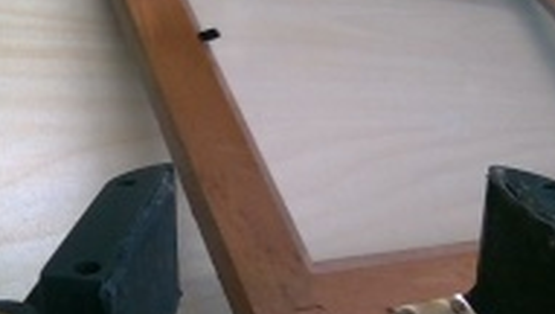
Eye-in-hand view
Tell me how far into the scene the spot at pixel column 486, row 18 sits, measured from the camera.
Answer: 32.4 centimeters
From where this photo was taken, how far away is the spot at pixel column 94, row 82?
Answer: 19.3 centimeters
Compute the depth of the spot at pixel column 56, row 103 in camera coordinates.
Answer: 18.3 centimeters
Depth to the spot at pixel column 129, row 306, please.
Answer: 7.4 centimeters
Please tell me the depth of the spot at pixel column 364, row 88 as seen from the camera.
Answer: 25.1 centimeters
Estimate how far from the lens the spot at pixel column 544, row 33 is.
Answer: 33.6 centimeters
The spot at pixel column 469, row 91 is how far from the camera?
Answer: 28.3 centimeters
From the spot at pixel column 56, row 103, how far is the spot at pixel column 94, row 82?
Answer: 1.5 centimeters
